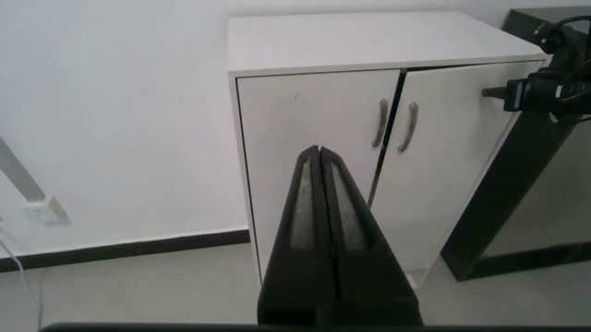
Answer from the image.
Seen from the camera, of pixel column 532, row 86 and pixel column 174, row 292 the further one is pixel column 174, row 292.
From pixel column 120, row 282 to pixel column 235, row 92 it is 90.2 cm.
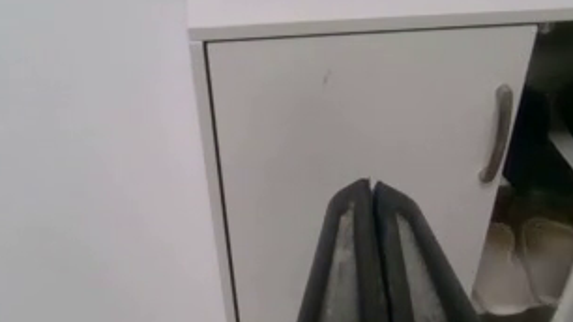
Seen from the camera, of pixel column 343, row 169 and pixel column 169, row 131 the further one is pixel column 169, row 131.
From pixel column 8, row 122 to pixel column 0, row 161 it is 6.0 cm.
